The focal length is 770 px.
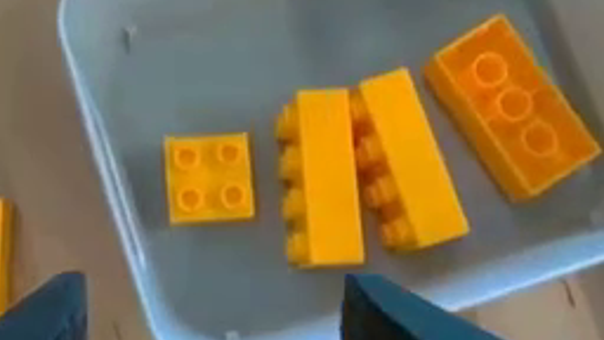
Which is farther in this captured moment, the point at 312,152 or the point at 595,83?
the point at 595,83

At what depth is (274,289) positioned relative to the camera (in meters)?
0.310

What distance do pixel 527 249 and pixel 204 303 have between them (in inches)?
5.06

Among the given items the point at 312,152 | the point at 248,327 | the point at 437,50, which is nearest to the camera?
the point at 312,152

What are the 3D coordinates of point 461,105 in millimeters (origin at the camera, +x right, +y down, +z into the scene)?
(59, -25, 311)

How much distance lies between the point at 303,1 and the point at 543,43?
0.326ft

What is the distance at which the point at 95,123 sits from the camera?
233mm

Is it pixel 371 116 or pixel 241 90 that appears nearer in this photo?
pixel 371 116

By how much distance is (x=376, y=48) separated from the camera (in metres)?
0.323

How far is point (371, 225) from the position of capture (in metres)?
0.314

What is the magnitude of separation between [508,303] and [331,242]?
87mm

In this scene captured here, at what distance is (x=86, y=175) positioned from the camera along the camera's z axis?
0.303 metres

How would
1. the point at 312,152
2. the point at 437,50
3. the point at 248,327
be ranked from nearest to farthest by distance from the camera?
the point at 312,152
the point at 248,327
the point at 437,50

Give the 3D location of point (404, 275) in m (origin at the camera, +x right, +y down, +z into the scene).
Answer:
(0.039, 0.042, 0.316)

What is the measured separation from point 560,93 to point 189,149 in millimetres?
153

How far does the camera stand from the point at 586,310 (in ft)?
1.076

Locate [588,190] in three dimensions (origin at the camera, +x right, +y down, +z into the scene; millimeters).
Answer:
(110, 8, 327)

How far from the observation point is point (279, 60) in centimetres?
31.7

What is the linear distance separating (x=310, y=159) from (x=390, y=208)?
1.48 inches

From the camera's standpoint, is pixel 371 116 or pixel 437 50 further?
pixel 437 50

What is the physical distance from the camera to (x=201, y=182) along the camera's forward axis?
289 mm

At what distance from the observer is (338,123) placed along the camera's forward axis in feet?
0.945

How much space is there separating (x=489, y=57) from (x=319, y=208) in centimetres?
9.1
